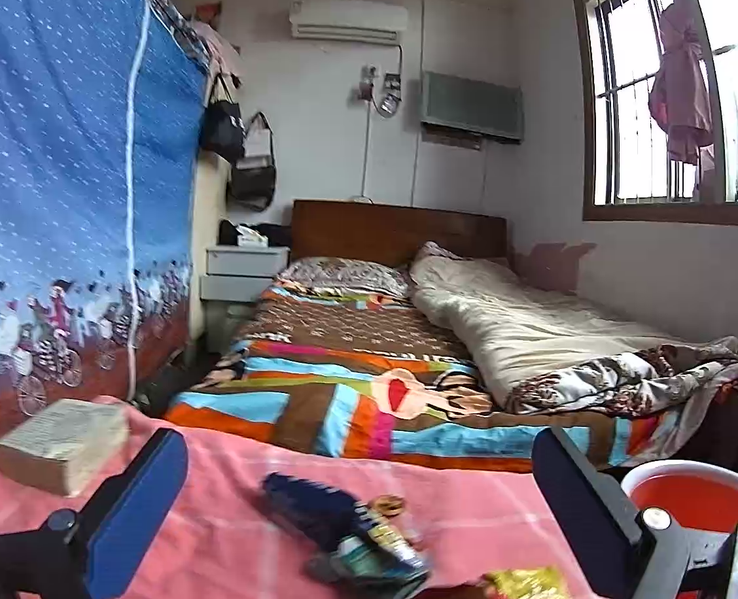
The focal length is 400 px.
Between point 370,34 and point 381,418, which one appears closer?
point 381,418

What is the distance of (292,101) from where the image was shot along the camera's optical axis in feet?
8.087

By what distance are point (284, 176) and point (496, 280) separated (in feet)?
4.905

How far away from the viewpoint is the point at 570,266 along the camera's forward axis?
6.438ft

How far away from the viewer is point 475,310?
137.1cm

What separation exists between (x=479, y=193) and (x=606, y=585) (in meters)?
2.810

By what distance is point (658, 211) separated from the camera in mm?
1288

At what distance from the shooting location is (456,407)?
0.814 m

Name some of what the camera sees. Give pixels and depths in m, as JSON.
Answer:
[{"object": "thick book", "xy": [64, 443], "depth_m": 0.246}, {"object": "blue fabric wardrobe", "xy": [21, 218], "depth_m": 0.579}, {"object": "colourful quilt", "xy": [362, 388], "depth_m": 0.720}, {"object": "crumpled foil wrapper", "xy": [382, 561], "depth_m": 0.205}, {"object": "yellow sachet", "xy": [532, 585], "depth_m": 0.190}, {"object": "dark blue packet", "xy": [316, 509], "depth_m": 0.249}]

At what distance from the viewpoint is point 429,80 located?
2.429 metres

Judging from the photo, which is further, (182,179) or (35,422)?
(182,179)

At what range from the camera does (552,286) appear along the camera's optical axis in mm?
2126

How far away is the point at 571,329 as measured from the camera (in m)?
1.184

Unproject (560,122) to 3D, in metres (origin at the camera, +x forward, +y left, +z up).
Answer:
(2.025, -1.134, 1.056)

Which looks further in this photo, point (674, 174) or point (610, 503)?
point (674, 174)

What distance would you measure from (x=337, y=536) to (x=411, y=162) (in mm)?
2623

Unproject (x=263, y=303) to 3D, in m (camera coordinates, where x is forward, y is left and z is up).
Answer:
(1.722, 0.459, -0.013)

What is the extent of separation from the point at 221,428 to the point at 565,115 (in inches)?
92.04
